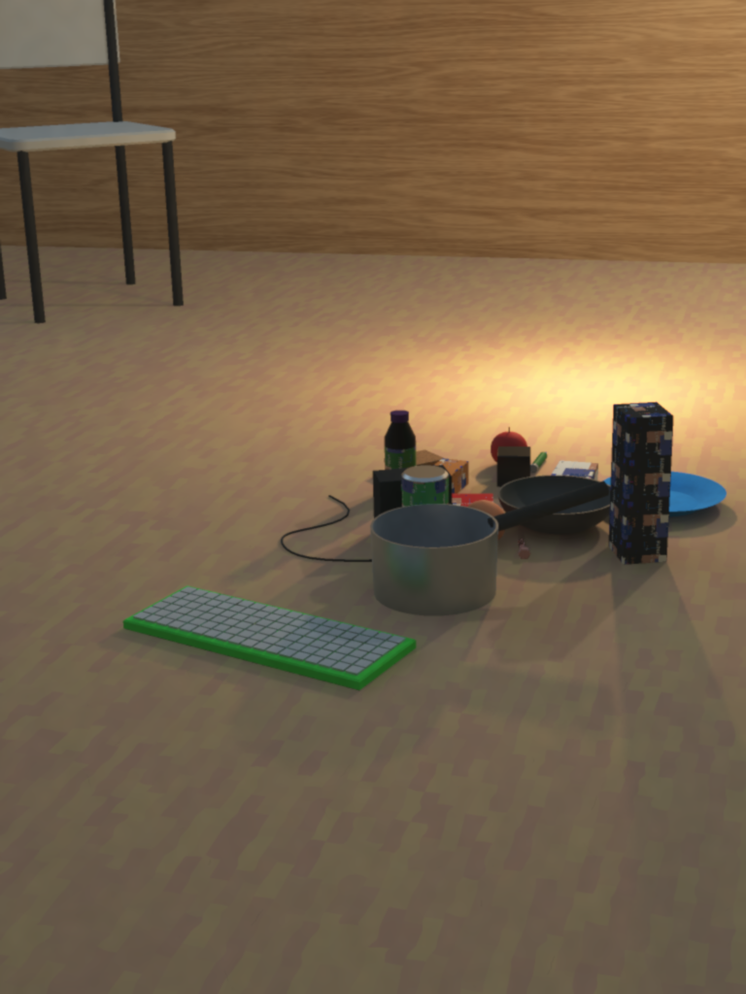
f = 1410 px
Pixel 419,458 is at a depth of 2.4 meters.
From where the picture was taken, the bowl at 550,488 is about 2.2 meters away.
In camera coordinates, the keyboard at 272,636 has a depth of 1.7 meters.
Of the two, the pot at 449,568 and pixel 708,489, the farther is pixel 708,489.
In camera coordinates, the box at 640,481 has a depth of 1.9 meters.
